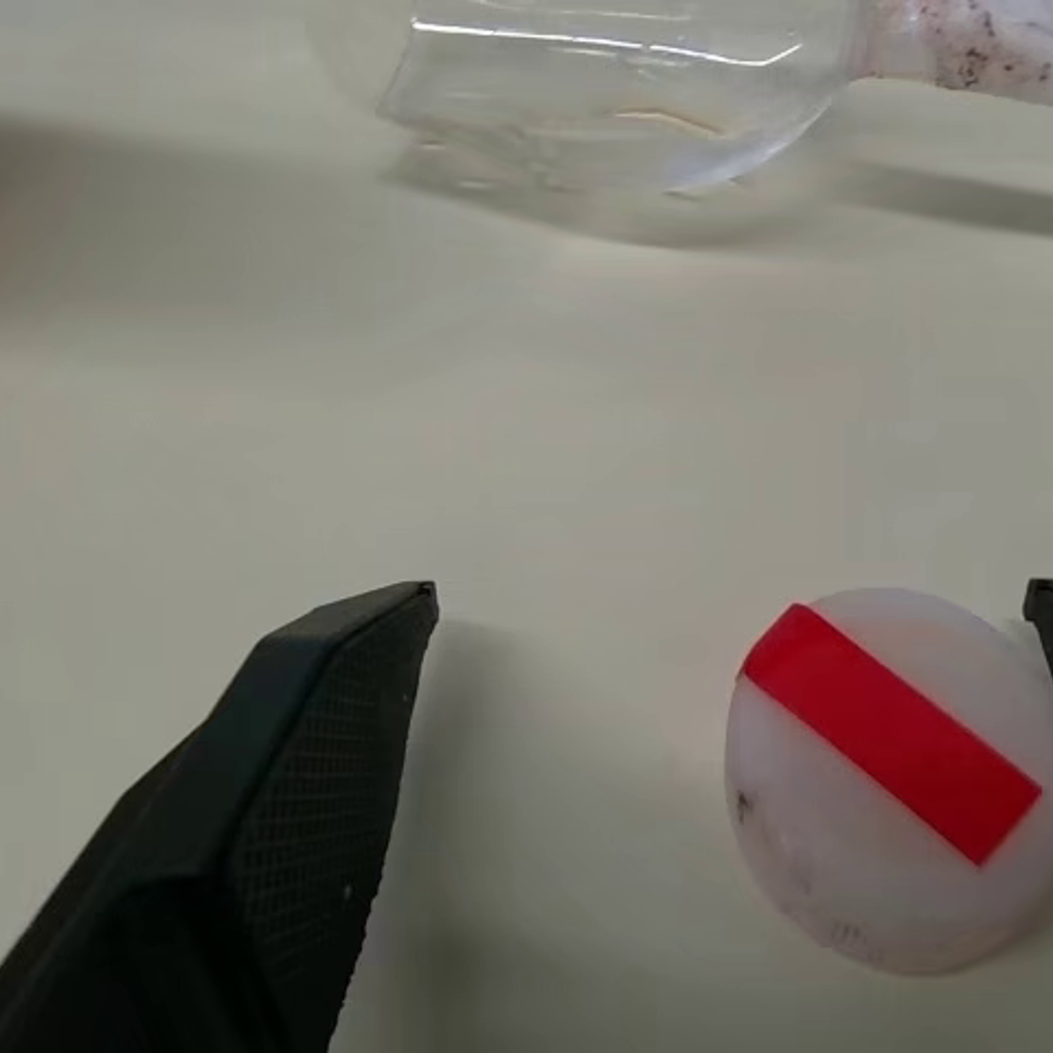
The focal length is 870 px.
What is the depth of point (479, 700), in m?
0.102
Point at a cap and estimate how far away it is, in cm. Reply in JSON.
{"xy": [902, 773], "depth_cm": 8.3}
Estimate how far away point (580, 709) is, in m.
0.101
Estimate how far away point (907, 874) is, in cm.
8.0
